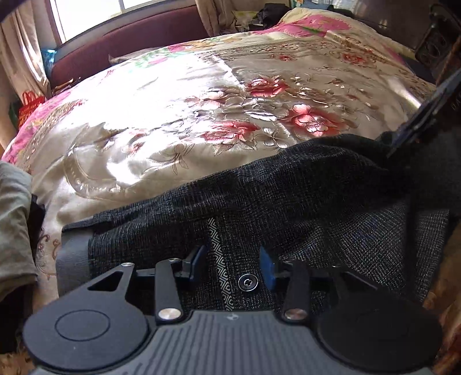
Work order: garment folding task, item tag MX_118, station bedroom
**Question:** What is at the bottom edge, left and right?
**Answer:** Those are the dark fingers of the gripper.

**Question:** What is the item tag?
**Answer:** The item tag is MX_118.

**Question:** Pick the farther one: the floral bedspread at (x=173, y=115) or the object at (x=130, y=46).
**Answer:** the object at (x=130, y=46)

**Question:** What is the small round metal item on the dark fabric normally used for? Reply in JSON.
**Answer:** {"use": "fastening clothing"}

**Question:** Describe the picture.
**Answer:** A gripper is held over a piece of black fabric with a button, lying on a cream bedspread with red flowers.

**Question:** Please check if the button at (x=248, y=283)'s width goes beyond 3 cm.
**Answer:** nope

**Question:** Give an estimate of the distance between the object at (x=130, y=46) and the button at (x=248, y=283). Answer in centimetres. No need to be exact.
**Answer:** 218 cm

